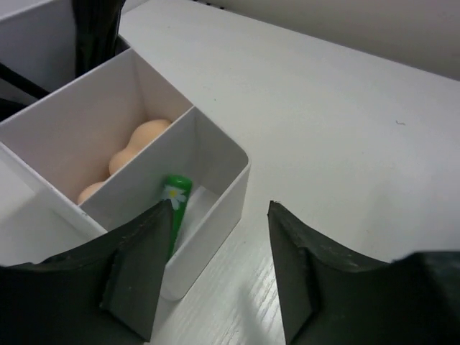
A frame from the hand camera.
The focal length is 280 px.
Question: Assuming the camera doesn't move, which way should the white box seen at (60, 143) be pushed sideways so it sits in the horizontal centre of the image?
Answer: right

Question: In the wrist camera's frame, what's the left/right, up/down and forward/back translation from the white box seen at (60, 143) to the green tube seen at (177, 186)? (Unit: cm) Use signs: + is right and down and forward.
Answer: [6.6, 2.7, 2.4]

